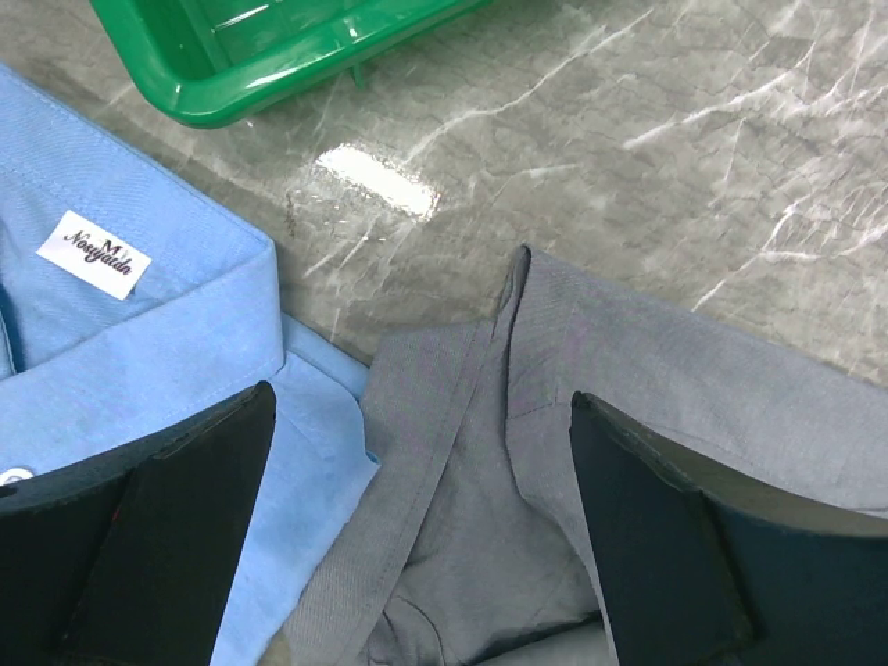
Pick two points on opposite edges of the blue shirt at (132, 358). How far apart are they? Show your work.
True size ≈ 12.2 cm
Edges: (32, 470), (252, 227)
Size in the image = sqrt((252 - 32)^2 + (470 - 227)^2) = 328 px
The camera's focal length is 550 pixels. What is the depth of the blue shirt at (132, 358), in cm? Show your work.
Distance from the camera = focal length * true size / size in the image = 550 * 12.2 / 328 = 20.5 cm
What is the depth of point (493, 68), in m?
0.226
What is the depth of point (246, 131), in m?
0.219
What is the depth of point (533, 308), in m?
0.233
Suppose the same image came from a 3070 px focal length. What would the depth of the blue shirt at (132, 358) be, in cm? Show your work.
Distance from the camera = focal length * true size / size in the image = 3070 * 12.2 / 328 = 114.2 cm
